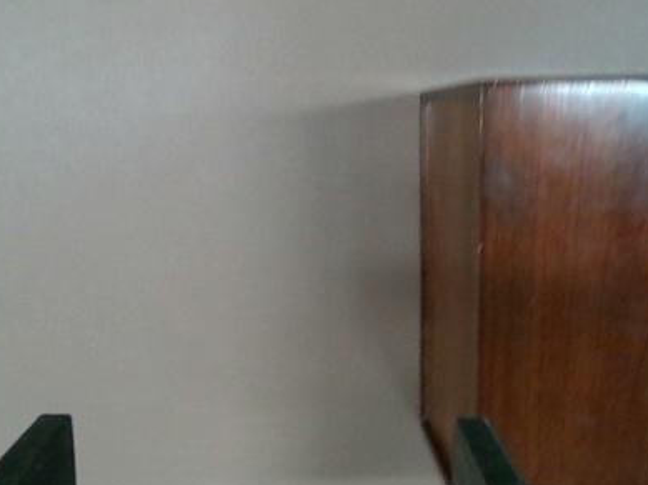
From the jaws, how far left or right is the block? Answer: right by 231 millimetres
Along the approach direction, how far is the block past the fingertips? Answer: 281 millimetres
